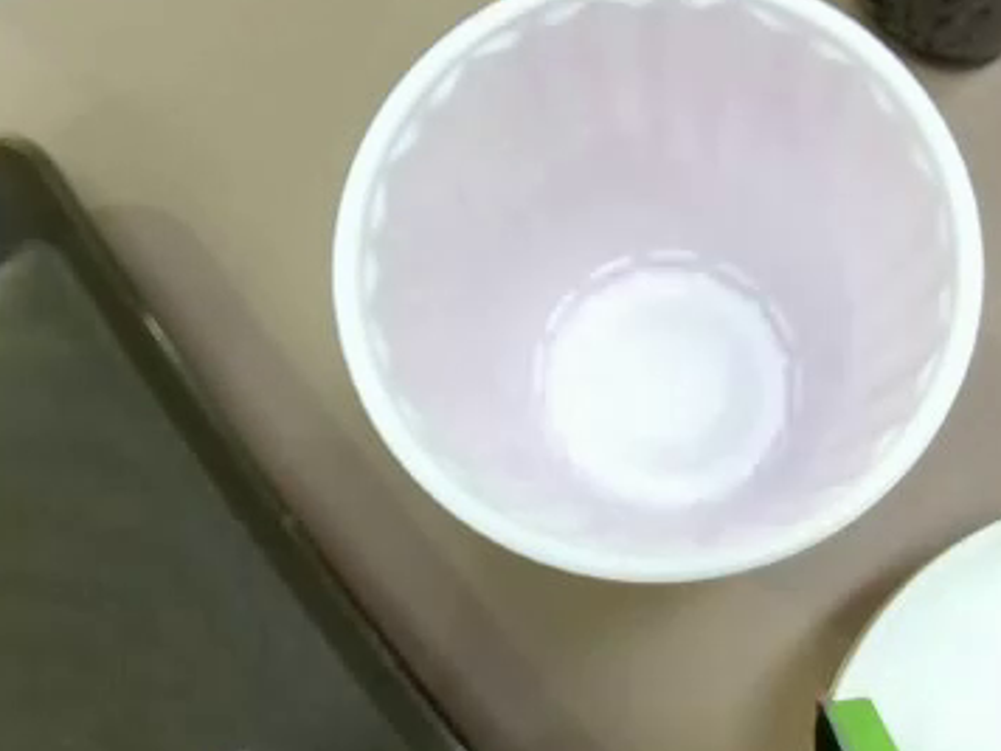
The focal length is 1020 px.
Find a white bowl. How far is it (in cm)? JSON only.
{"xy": [659, 243], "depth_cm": 24.5}
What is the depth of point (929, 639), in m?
0.195
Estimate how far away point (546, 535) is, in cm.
13.9
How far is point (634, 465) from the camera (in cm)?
24.1
